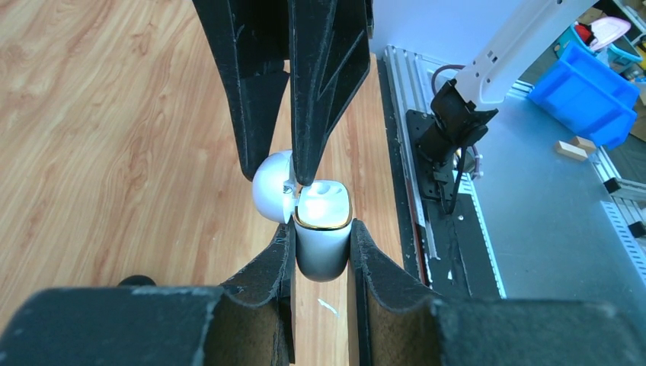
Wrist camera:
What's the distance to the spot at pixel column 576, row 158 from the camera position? 0.758 metres
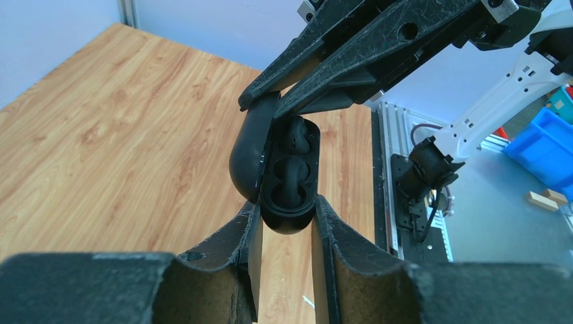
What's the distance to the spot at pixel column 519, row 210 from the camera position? 0.719 metres
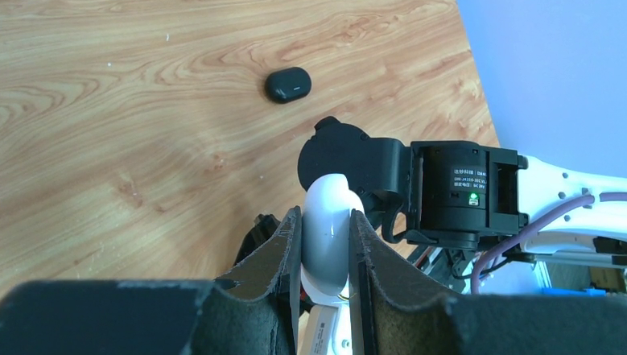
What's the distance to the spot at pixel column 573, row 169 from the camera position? 0.795 metres
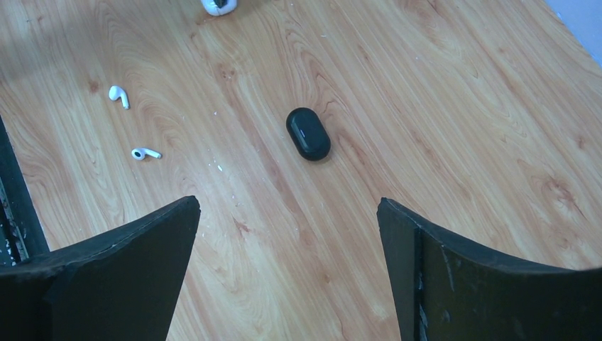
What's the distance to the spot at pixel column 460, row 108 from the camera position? 0.382 metres
